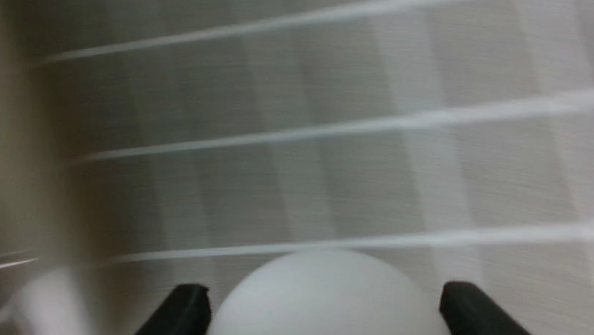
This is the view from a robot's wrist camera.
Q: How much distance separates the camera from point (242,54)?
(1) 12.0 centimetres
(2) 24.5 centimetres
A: (2)
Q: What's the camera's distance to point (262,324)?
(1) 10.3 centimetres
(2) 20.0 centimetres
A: (1)
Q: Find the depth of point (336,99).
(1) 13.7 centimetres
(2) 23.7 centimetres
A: (2)
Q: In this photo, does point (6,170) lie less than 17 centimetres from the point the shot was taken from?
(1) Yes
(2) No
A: (2)
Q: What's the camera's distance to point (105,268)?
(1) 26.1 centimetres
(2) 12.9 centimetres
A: (1)
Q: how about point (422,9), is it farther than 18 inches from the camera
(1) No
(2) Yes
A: (1)
